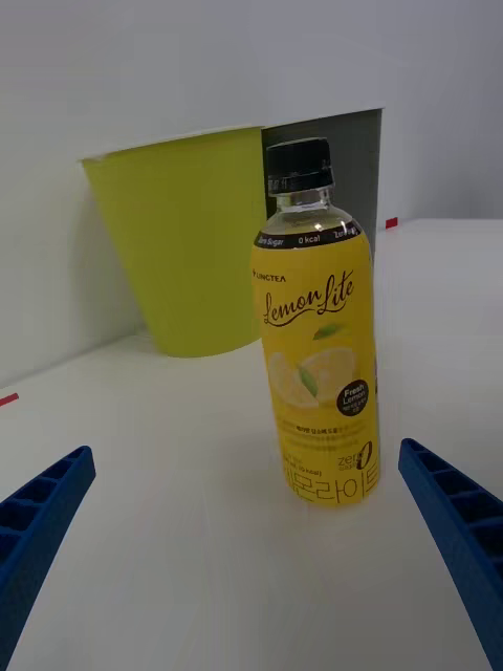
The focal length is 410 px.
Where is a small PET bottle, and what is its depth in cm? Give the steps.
Location: (318, 351)
Edge pixels: (261, 324), (372, 320)
Span in pixels = sqrt((372 - 261)^2 + (324 - 320)^2) = 111 px
Physical span ≈ 5.7 cm
Depth = focal length * physical span / span in pixels = 410 * 5.7 / 111 = 21.1 cm
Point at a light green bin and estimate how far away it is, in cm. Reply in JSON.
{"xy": [183, 236], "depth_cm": 41.1}
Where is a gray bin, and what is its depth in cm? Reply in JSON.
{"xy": [351, 158], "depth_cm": 50.4}
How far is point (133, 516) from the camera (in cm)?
27.6
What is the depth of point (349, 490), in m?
0.244
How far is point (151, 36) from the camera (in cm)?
50.8
